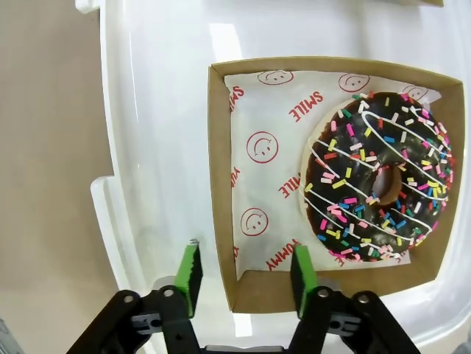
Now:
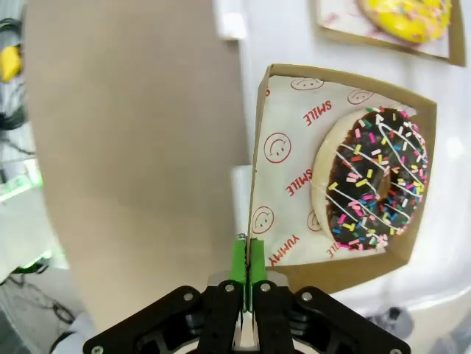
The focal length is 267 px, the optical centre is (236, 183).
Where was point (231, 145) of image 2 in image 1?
[105, 139]
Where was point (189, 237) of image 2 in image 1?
[79, 260]
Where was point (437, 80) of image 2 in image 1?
[408, 29]
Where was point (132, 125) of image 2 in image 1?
[11, 123]
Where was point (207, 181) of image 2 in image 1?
[84, 188]
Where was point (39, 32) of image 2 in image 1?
out of view
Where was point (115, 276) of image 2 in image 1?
[25, 298]
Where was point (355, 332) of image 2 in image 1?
on the gripper
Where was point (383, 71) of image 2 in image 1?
[319, 15]
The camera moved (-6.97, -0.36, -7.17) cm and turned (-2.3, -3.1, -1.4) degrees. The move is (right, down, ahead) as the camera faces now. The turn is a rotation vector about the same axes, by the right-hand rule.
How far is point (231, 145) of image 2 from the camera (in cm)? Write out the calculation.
Match in image 1: (105, 139)
Lens distortion: too large to triangulate
Depth ≈ 22.9 cm
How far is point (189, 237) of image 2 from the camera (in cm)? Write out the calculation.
Match in image 1: (79, 260)
Lens distortion: too large to triangulate
Depth ≈ 26.2 cm
